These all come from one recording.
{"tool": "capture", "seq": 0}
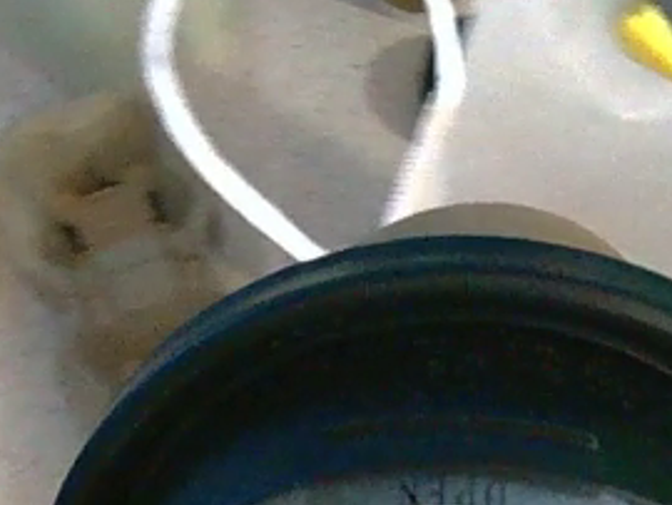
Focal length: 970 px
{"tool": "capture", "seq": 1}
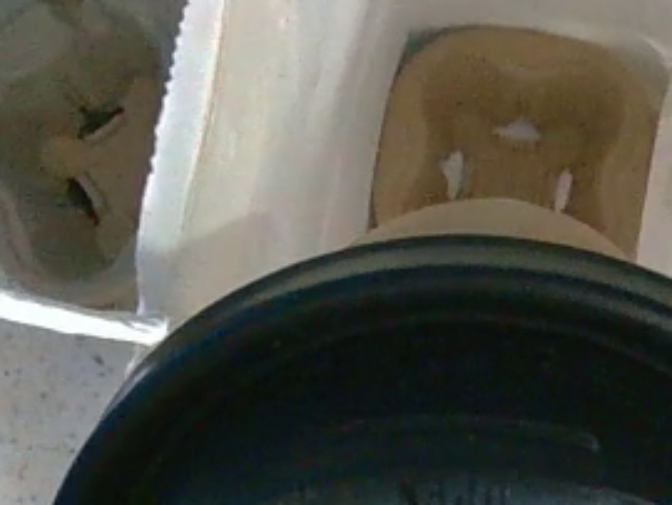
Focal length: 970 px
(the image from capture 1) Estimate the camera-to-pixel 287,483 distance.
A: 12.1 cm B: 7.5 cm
B
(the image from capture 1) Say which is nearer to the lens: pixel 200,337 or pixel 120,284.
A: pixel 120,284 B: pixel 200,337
B
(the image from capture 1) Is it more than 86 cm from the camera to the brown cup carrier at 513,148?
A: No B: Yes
A
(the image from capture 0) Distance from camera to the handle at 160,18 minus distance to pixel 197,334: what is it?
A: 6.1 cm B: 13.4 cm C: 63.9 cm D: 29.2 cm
B
